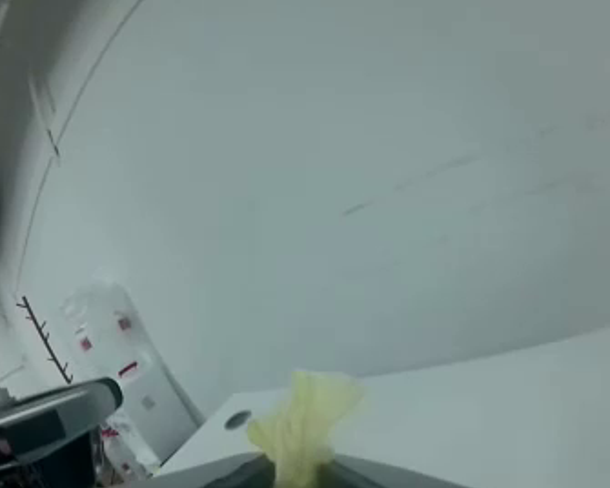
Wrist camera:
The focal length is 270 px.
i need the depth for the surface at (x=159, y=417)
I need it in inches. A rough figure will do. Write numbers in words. forty-one inches
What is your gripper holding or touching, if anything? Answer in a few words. A crumpled, pale yellow cloth-like item
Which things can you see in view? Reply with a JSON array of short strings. ["pale yellow cloth-like item", "gripper fingers", "white tabletop with a round dark hole", "pale wall", "dark rack with hooks", "white items with red markings", "grey and black object at the left edge"]
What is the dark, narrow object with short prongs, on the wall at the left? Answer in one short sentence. It looks like a wall-mounted coat rack with hooks.
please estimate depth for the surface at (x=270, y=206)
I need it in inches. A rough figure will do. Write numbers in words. thirty-one inches
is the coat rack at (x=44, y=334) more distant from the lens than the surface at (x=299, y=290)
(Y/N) Y
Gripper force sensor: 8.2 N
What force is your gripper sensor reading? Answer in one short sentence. The gripper force sensor reads 8.2 N.
